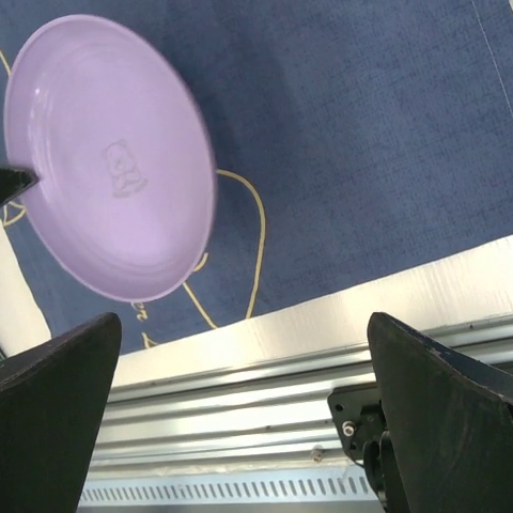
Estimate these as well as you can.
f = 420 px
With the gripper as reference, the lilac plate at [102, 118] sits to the left.
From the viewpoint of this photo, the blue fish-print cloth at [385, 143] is 0.323 m away.
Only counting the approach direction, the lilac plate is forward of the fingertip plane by 0.199 m.
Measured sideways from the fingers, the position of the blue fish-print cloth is 0.106 m right.
